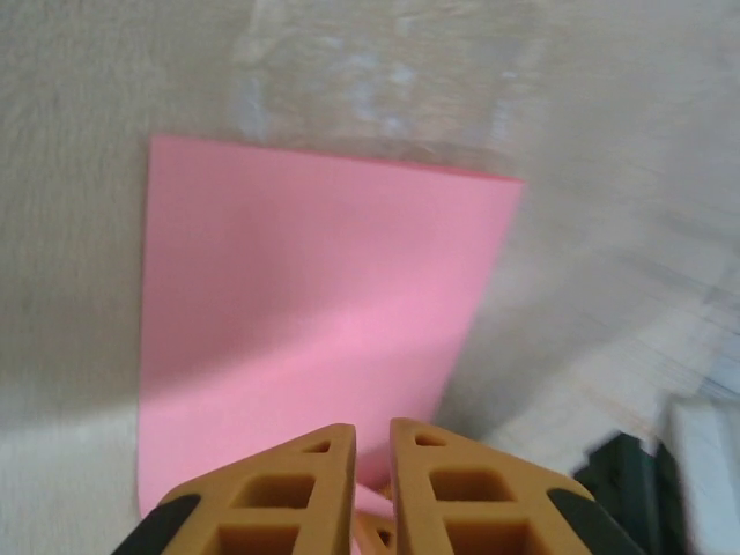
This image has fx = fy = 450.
1. From the camera, how far is the spot at pixel <434, 72> in inches?
3.9
2. I'd like the distance from the camera to the plain flat panel at pixel <312, 312>. Give it in inches.
4.3
3. Checking: how far is the spot at pixel <571, 295> from my camera right now in inches?
7.8
4. Find the distance between the spot at pixel <82, 209> and the plain flat panel at pixel <312, 312>. Give it in inches.
2.1
5. How far would I have to move to get from the spot at pixel <500, 246> to the spot at pixel <571, 295> in a straight line in inches?
2.9
6. Give me the range from the camera to the spot at pixel <500, 246>. Give it in inches.
5.7
